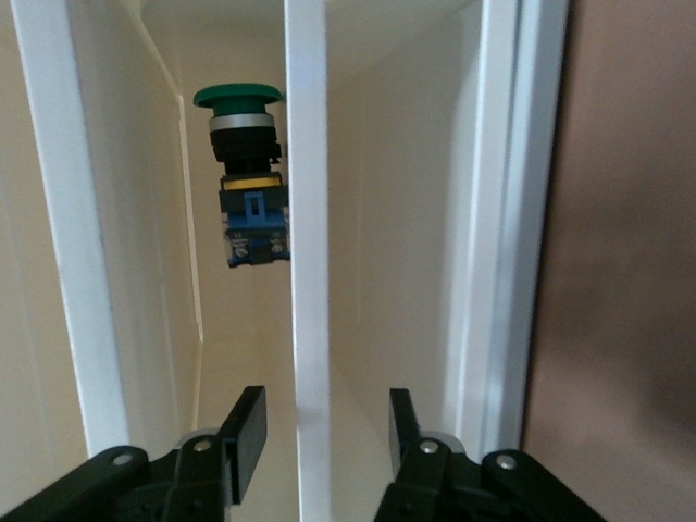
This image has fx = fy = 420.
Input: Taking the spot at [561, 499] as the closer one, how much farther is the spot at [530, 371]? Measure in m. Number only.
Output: 0.077
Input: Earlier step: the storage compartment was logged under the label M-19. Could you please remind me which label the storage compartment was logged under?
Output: The storage compartment was logged under the label M-19.
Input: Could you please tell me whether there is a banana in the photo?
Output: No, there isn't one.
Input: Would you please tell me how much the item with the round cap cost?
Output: Sorry, the photo can't show its price.
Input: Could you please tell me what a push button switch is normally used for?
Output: It is normally pressed to start, stop or signal something in an electrical circuit.
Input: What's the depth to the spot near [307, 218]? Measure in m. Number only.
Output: 0.130
